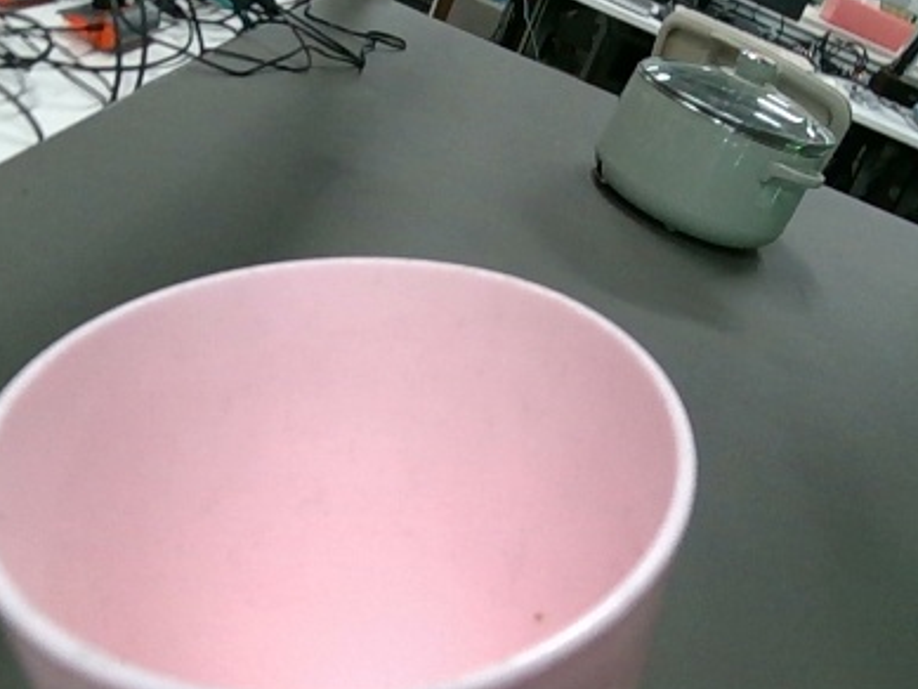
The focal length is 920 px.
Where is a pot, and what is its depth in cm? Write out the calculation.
Location: (713, 152)
Edges: (622, 94), (810, 188)
Size in the image = sqrt((810 - 622)^2 + (188 - 94)^2) = 210 px
Physical size ≈ 23.1 cm
Distance = focal length * physical size / size in the image = 920 * 23.1 / 210 = 101.2 cm
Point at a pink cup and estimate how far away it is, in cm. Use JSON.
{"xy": [319, 529], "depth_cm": 14.1}
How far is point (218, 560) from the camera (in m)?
0.132
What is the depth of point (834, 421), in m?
0.789
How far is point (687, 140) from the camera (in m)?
0.970
